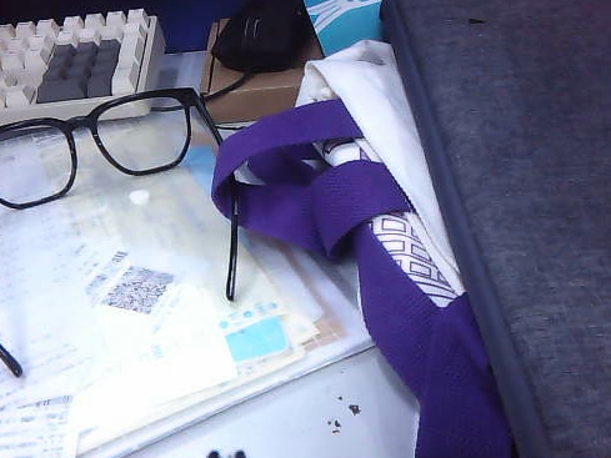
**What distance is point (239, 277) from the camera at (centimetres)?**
Approx. 28.7 cm.

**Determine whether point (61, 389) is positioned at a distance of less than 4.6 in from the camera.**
No.

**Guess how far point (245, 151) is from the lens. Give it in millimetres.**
Approx. 282 mm.

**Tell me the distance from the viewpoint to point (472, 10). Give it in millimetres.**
Approx. 327 mm.

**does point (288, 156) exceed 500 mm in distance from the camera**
No.

